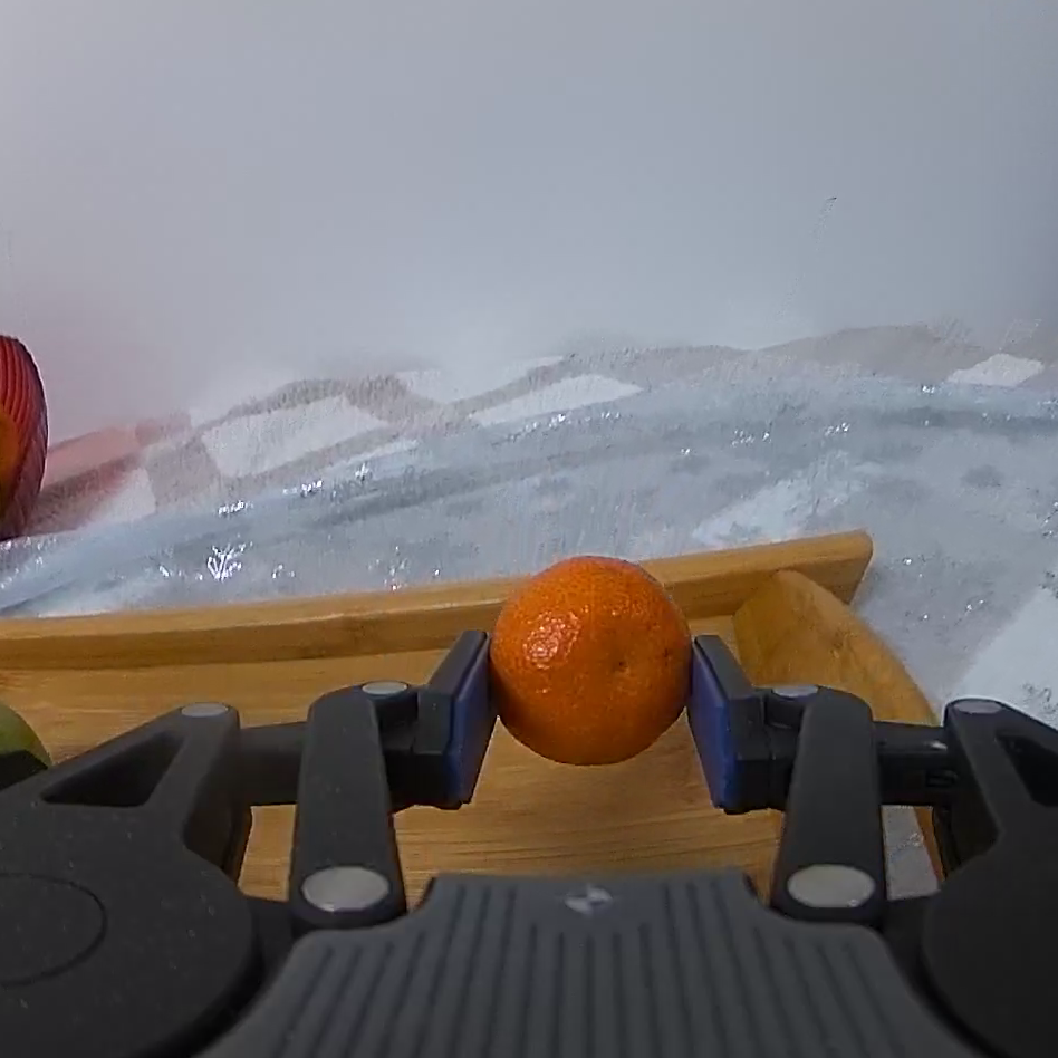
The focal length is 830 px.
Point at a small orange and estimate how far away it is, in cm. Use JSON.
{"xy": [592, 642], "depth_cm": 12.9}
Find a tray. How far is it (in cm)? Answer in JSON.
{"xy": [96, 676], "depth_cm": 24.9}
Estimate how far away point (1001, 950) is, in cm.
4.6
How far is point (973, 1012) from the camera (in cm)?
4.1
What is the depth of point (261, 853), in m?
0.165
